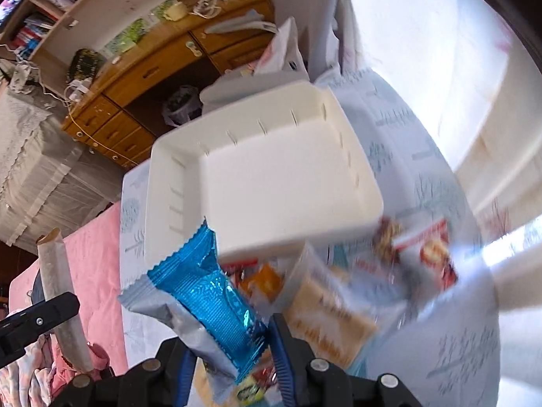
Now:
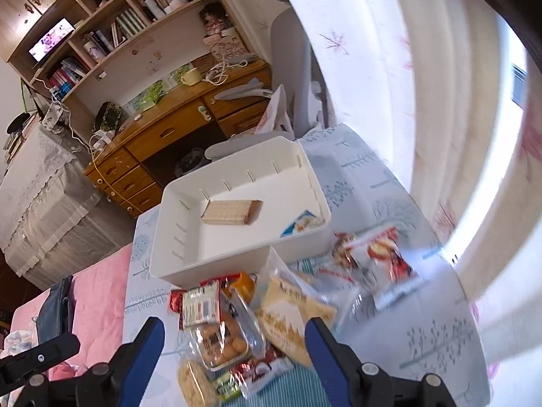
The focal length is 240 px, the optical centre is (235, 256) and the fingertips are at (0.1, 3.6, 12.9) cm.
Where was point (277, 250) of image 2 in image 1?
[312, 245]
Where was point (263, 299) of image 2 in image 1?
[293, 300]
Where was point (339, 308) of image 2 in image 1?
[384, 321]
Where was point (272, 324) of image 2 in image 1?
[303, 331]
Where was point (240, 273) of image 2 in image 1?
[259, 261]
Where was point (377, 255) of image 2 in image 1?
[428, 260]
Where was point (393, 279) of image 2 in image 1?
[441, 290]
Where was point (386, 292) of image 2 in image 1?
[430, 301]
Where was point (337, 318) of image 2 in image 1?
[380, 331]
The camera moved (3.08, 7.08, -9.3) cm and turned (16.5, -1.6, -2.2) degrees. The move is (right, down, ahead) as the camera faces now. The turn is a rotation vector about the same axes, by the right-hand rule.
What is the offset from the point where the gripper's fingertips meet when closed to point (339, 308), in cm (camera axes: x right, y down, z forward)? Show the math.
Same point in image 1: (384, 321)
Lens distortion: too large to triangulate
Depth by eye: about 27.2 cm
Right of the camera: about 13.0 cm
Down from the camera: about 6.4 cm
Offset = (right, down, depth) - fingertips = (13.0, 6.4, 27.2) - (0.1, 3.6, 12.9) = (12.9, 2.8, 14.3) cm
Between the fingers? no
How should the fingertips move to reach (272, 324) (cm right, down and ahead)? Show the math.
Same point in image 1: (303, 331)
Lens distortion: small
Without the rotation = (303, 331) rotated by (-16.5, 1.6, 2.2) degrees = (316, 422)
Disparity in y = 422 - 324 = 98 px
Pixels from centre = 422 - 256 = 166 px
Depth = (focal length * move down - pixels from centre * move ahead) / disparity = (240 * 7.08 - 166 * (-9.3)) / 98 = (1699.2 - (-1543.8)) / 98 = 3243 / 98 = 33.1 cm
Right of the camera: about 5.4 cm
Down from the camera: about 9.7 cm
Offset = (right, down, depth) - fingertips = (5.4, 9.7, 33.1) - (0.1, 3.6, 12.9) = (5.3, 6.1, 20.2) cm
Between the fingers? no
